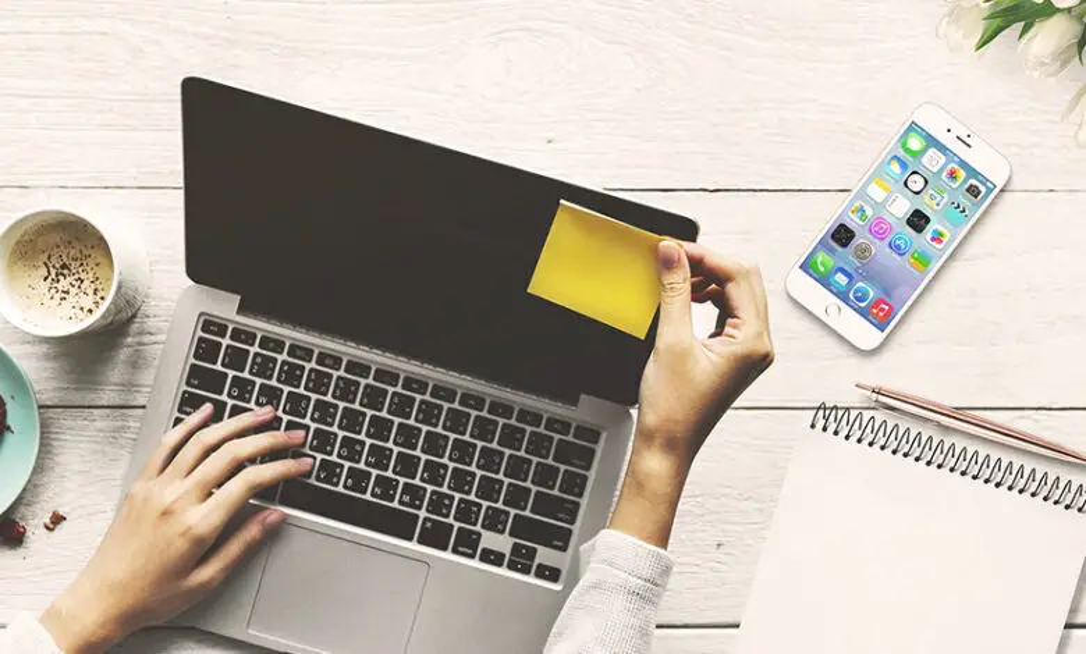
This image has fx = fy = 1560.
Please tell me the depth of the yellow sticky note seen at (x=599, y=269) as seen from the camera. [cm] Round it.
92 cm.
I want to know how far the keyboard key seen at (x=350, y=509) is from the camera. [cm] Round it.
101 cm.
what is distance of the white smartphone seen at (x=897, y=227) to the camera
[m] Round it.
1.07 m.
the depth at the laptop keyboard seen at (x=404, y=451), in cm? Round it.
100 cm.
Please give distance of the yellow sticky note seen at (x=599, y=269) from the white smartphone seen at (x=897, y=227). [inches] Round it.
10 in.
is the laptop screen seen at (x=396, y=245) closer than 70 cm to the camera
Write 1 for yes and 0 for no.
0
